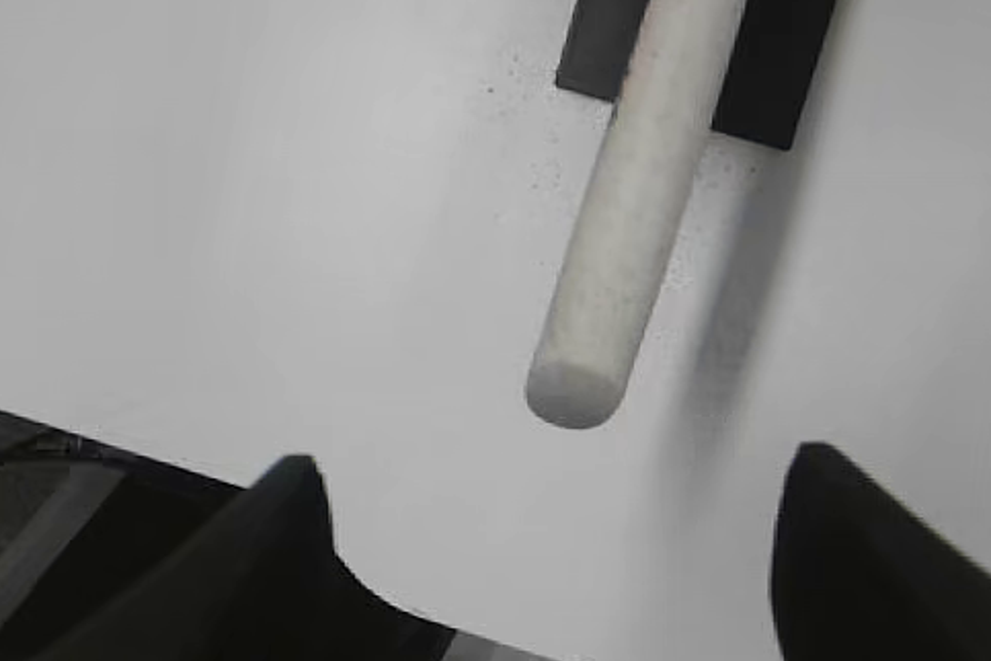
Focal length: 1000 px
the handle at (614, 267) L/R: Right
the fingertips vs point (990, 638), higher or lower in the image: Higher
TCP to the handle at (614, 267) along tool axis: 6.8 centimeters
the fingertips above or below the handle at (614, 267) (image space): Below
